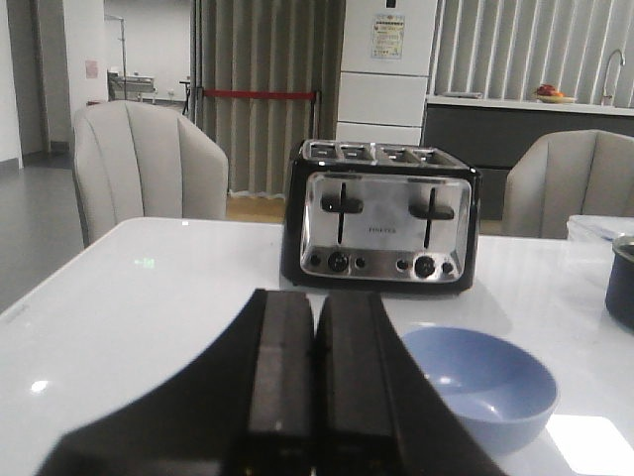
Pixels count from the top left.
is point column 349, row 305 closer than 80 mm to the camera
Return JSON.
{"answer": false}

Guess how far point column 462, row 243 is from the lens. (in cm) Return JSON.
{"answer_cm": 63.6}

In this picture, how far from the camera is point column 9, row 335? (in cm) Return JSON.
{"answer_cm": 50.7}

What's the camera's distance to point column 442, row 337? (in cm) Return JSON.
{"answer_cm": 46.4}

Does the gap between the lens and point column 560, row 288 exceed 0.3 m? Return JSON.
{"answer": true}

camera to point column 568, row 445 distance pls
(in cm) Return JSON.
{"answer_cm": 40.2}

